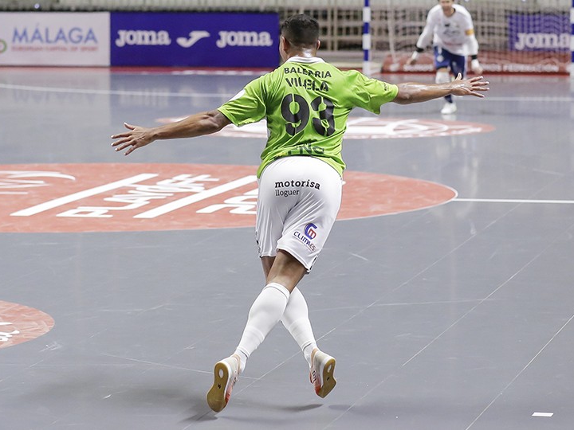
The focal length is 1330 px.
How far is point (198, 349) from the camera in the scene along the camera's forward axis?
7143 mm

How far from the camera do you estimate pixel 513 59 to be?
29.5 m

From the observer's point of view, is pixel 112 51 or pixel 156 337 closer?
pixel 156 337

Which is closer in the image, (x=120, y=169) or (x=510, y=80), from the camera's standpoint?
(x=120, y=169)

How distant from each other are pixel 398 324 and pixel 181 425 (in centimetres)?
219

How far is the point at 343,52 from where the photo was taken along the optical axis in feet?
106

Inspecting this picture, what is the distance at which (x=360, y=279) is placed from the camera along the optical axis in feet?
29.4

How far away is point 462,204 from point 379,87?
5.90 metres

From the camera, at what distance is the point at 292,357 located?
6.99m

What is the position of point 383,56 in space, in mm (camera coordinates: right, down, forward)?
(2175, -3554, 29809)

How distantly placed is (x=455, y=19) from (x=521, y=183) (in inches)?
354

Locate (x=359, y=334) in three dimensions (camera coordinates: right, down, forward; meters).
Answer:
(0.41, 0.67, 7.47)

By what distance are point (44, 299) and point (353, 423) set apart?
3.12 m

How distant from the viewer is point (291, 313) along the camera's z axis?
20.7 feet

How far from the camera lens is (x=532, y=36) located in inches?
1161

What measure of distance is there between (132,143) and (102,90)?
1964 centimetres

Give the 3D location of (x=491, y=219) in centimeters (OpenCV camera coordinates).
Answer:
(175, 4, 1132)

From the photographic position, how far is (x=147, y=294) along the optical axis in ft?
28.0

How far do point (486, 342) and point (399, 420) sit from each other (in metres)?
1.52

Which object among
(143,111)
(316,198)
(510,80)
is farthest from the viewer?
(510,80)

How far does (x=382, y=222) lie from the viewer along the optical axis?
11261 millimetres

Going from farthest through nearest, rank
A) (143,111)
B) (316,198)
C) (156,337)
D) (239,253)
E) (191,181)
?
(143,111) → (191,181) → (239,253) → (156,337) → (316,198)

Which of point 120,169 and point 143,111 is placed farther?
point 143,111
